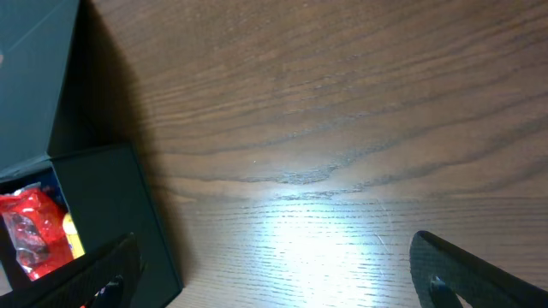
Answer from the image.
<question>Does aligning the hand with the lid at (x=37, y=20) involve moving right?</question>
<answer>No.</answer>
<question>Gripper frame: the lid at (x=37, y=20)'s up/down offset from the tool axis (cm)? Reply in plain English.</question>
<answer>Offset is 7.8 centimeters up.</answer>
